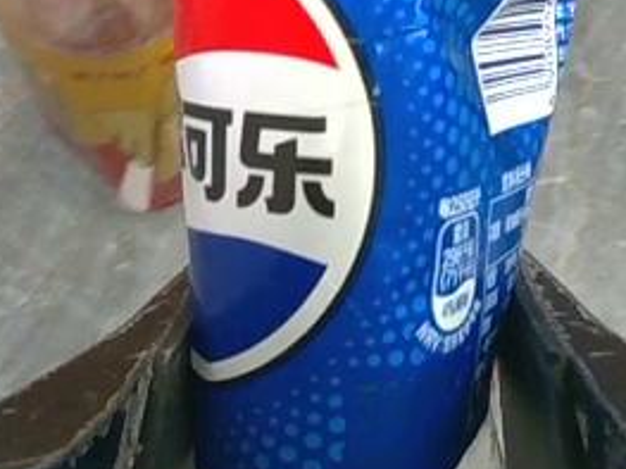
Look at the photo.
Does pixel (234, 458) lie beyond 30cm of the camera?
No.
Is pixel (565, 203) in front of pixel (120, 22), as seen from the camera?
No.
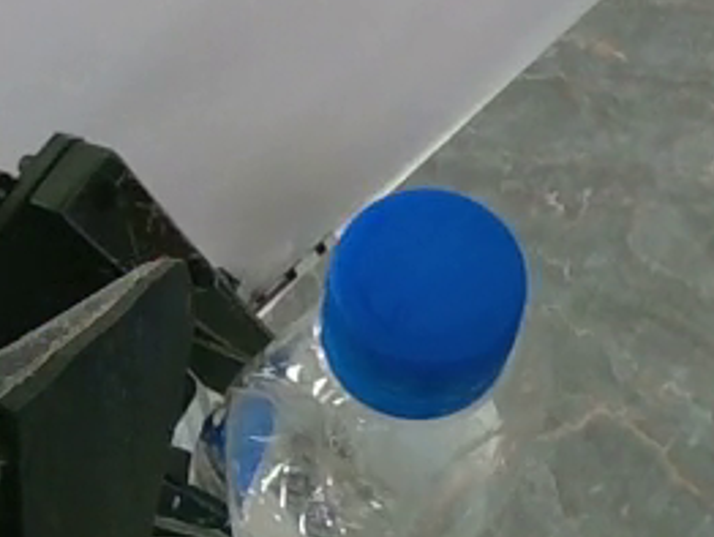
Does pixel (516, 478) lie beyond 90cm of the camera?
No.
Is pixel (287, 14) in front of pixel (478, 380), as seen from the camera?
No.
